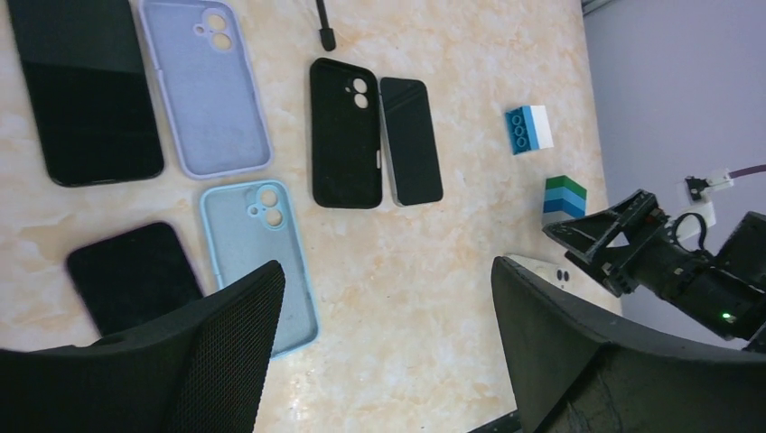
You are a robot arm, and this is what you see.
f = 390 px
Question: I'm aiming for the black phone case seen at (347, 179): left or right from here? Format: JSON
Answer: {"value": "left"}

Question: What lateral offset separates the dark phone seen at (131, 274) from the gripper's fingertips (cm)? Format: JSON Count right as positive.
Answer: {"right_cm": -18.5}

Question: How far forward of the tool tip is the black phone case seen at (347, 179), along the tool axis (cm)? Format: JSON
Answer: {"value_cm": 20.3}

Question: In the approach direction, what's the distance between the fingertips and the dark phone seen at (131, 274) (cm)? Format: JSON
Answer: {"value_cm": 6.5}

